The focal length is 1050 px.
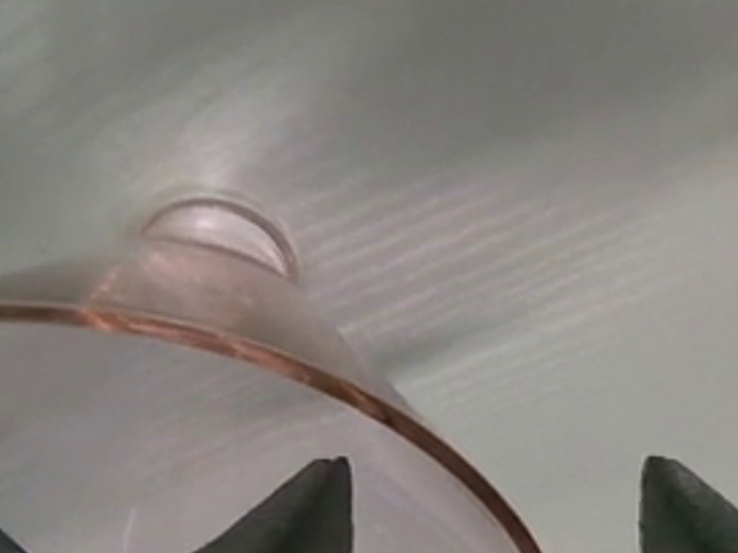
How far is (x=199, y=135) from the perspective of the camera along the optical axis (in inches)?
7.92

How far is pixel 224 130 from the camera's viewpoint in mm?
200

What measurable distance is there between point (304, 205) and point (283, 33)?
3.4cm

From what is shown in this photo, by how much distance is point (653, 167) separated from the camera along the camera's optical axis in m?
0.20

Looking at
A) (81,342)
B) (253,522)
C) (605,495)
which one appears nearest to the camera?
(253,522)

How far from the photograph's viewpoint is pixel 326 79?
0.19 metres

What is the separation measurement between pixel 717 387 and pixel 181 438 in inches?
4.80

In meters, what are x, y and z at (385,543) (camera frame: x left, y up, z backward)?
(-0.004, -0.065, -0.254)

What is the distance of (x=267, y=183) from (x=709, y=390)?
0.355ft

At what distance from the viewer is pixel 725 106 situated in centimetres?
19.4

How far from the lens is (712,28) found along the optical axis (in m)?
0.19

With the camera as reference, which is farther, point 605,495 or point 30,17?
point 605,495

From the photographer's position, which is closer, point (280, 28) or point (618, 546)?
point (280, 28)

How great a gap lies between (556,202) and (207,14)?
2.88 inches

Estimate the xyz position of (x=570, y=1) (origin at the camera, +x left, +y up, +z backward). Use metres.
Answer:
(-0.035, 0.048, -0.185)

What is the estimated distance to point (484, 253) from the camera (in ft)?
0.70

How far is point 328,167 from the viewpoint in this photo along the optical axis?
204mm

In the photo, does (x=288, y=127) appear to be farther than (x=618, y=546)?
No

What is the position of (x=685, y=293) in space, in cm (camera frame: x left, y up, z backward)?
(-6.7, -0.4, -21.7)

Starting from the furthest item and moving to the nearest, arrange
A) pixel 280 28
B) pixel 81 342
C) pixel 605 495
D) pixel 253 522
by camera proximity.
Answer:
pixel 605 495 > pixel 81 342 > pixel 280 28 > pixel 253 522

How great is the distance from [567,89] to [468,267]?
0.138ft

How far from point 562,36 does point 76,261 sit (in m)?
0.10

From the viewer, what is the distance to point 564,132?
198 millimetres
